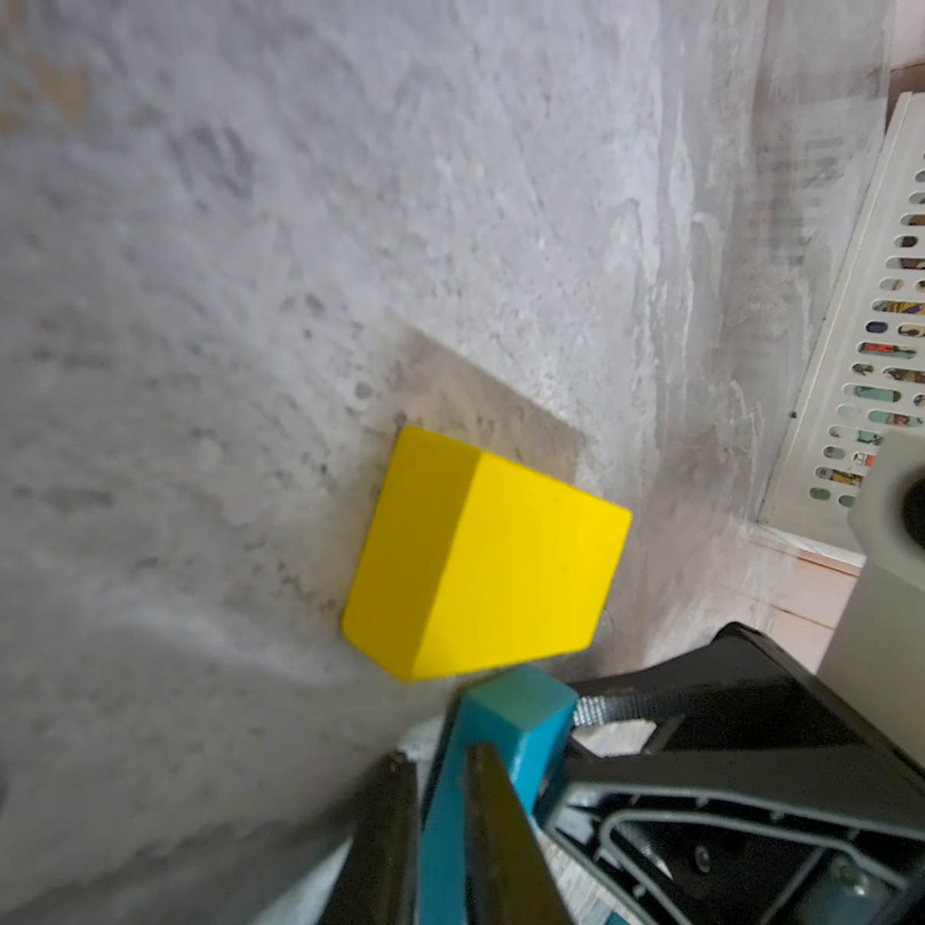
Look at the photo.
The TCP reaches the yellow block at x=488, y=563 after a tool-frame translation of 0.7 centimetres right, 4.4 centimetres up and 0.2 centimetres back.
From where the picture was taken, the light blue block at x=513, y=711 is about 10.1 centimetres away.
Measured left/right from the fingertips, the light blue block at x=513, y=711 sits 1.4 centimetres right.
